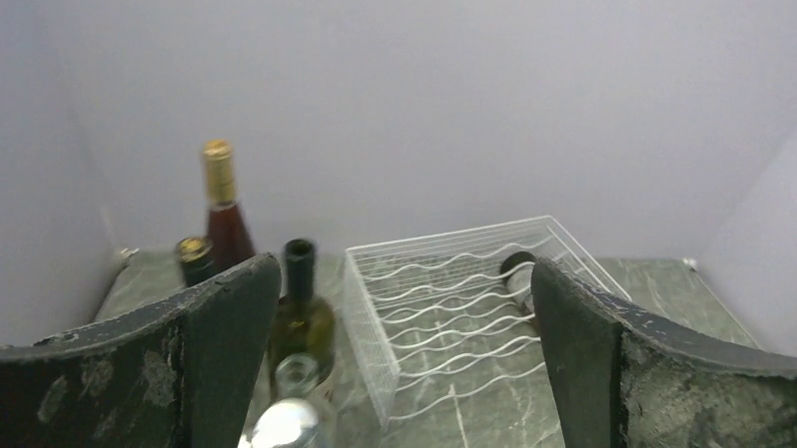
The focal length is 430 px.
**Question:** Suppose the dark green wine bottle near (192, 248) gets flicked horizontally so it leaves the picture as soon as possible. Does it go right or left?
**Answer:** Left.

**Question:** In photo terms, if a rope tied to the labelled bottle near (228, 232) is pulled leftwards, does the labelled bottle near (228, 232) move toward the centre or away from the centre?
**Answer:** Away from the centre.

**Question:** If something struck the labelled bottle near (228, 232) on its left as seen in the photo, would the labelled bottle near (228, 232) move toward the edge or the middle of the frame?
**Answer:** The middle.

